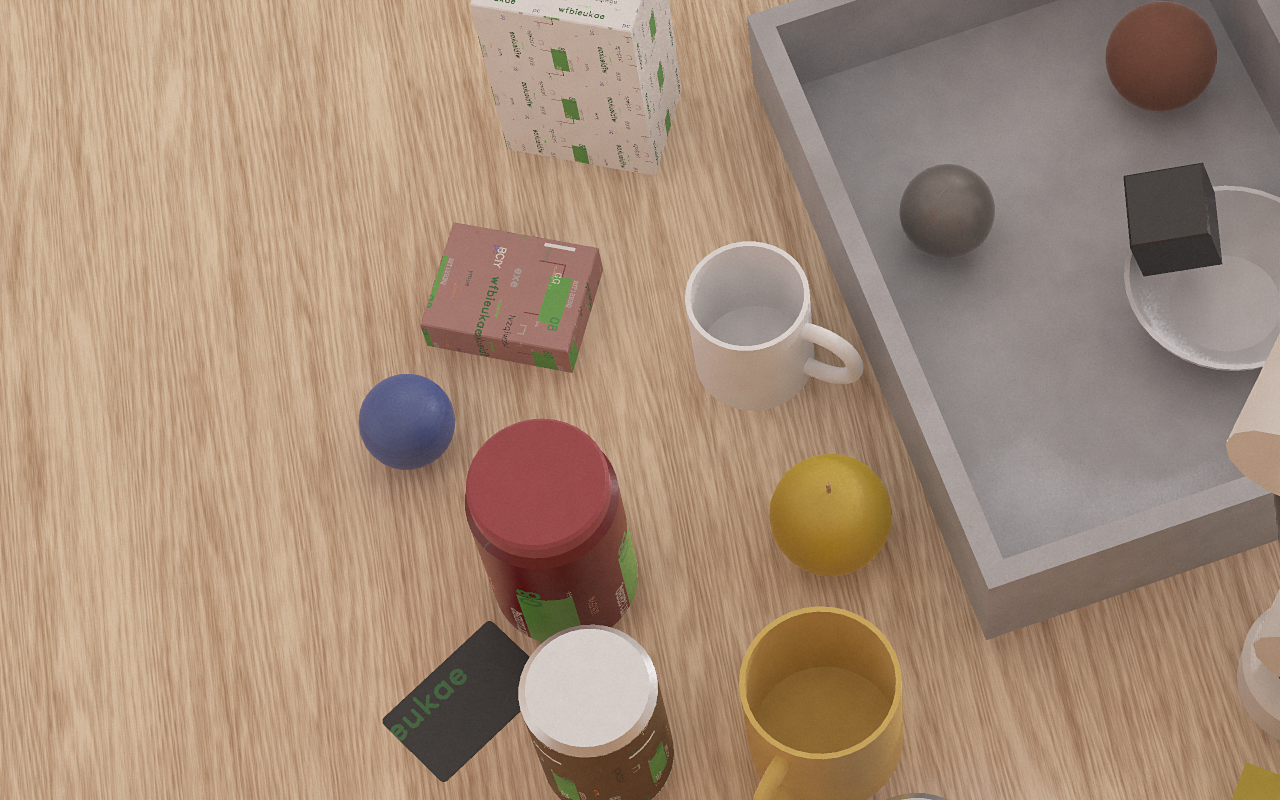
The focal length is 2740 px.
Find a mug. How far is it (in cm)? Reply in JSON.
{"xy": [756, 313], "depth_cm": 165.2}
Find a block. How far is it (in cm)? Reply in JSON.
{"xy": [1172, 219], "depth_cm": 155.8}
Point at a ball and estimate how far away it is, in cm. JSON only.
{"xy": [1161, 56], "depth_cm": 163.5}
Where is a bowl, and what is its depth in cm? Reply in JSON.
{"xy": [1222, 296], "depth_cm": 162.4}
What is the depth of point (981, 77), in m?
1.712
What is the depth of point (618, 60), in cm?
159.5
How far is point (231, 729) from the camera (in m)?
1.568
